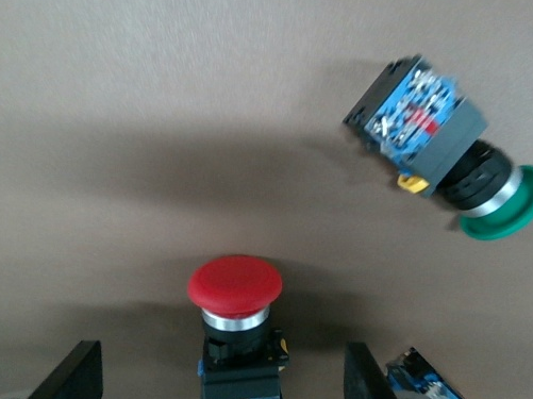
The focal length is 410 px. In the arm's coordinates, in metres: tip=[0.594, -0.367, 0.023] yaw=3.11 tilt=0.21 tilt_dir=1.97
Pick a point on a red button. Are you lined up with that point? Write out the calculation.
Red button: at (239, 345)
Spot straight below the gripper: (223, 343)
Error right in the image ≈ 0.007 m
Error up in the image ≈ -0.002 m
Image right, in the arm's axes = (cos(yaw), sin(yaw)) = (cos(3.11), sin(3.11)) = (-1.000, 0.032)
Image up, in the arm's axes = (-sin(yaw), cos(yaw)) = (-0.032, -1.000)
Move = error right × image right + error up × image up = 0.007 × (-1.000, 0.032) + (-0.002) × (-0.032, -1.000) = (-0.007, 0.002) m
Goal = tip + move = (0.594, -0.367) + (-0.007, 0.002) = (0.587, -0.365) m
Length of the move = √((-0.007)² + 0.002²) = 0.007 m
Lined up (within 0.02 m)? 0.007 < 0.02, so yes
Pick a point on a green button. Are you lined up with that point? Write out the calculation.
Green button: at (449, 152)
Spot straight below the gripper: (223, 343)
Error right in the image ≈ 0.090 m
Error up in the image ≈ 0.075 m
Image right, in the arm's axes = (cos(yaw), sin(yaw)) = (cos(3.11), sin(3.11)) = (-1.000, 0.032)
Image up, in the arm's axes = (-sin(yaw), cos(yaw)) = (-0.032, -1.000)
Move = error right × image right + error up × image up = 0.090 × (-1.000, 0.032) + 0.075 × (-0.032, -1.000) = (-0.092, -0.072) m
Goal = tip + move = (0.594, -0.367) + (-0.092, -0.072) = (0.502, -0.439) m
Length of the move = √((-0.092)² + (-0.072)²) = 0.117 m
Lined up (within 0.02 m)? 0.117 ≥ 0.02, so no
